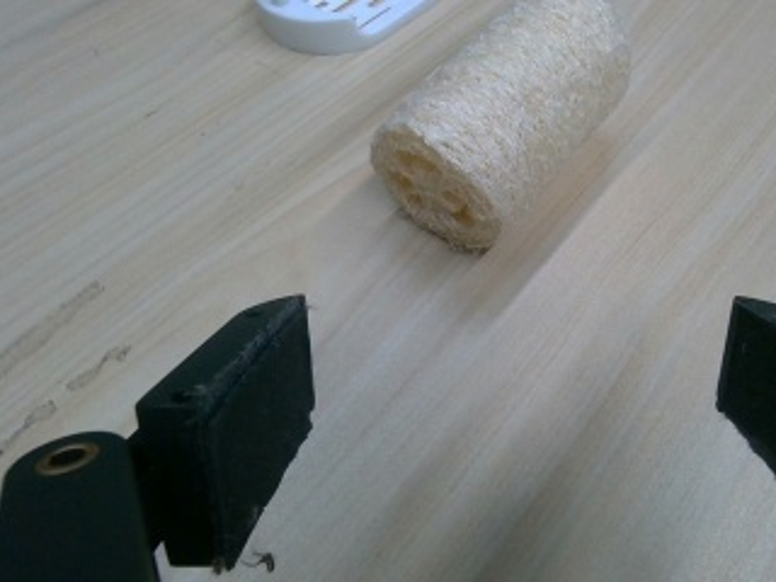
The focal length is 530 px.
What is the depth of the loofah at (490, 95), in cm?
15.4
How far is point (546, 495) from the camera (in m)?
0.13
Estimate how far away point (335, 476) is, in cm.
13.7
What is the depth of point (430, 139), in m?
0.13
